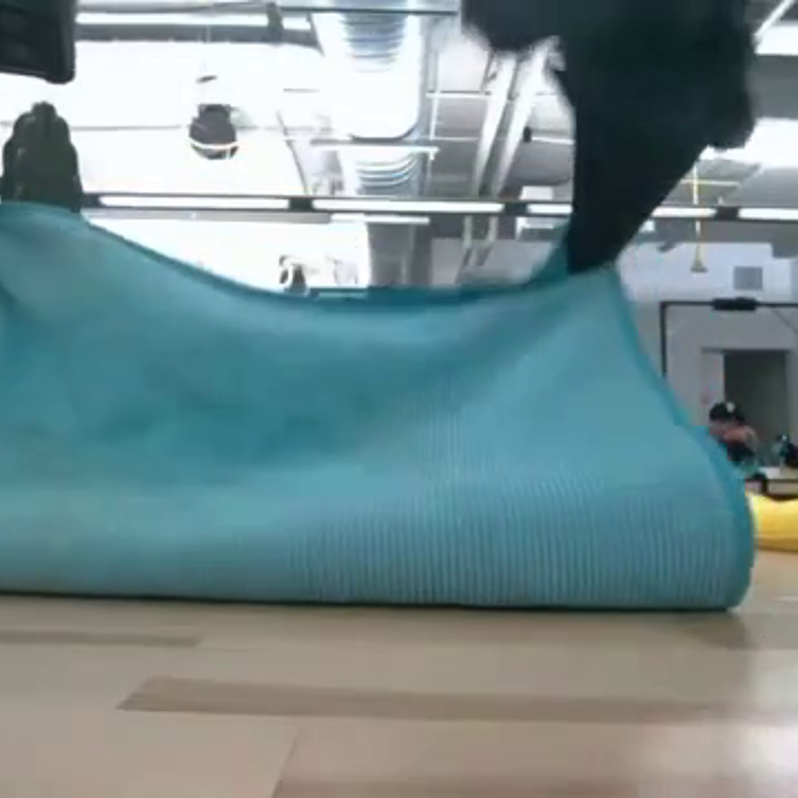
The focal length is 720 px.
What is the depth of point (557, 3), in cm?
28.8
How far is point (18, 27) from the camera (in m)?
0.31
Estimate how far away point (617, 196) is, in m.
0.27
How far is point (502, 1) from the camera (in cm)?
28.4
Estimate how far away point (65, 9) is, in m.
0.30
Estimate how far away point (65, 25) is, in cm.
30.3
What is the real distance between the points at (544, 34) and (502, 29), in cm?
2.0
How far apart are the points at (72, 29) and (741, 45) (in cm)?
27.3
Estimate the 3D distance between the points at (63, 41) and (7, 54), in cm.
2.8
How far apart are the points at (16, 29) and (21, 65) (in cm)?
2.3
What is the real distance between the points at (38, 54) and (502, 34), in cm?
20.5
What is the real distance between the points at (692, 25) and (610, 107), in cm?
4.0
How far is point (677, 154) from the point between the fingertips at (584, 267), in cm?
5.3
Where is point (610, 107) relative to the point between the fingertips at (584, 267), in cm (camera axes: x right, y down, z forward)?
0.4, -5.5, -2.2
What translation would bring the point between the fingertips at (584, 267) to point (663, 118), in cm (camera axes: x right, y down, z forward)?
1.8, -4.5, -3.7
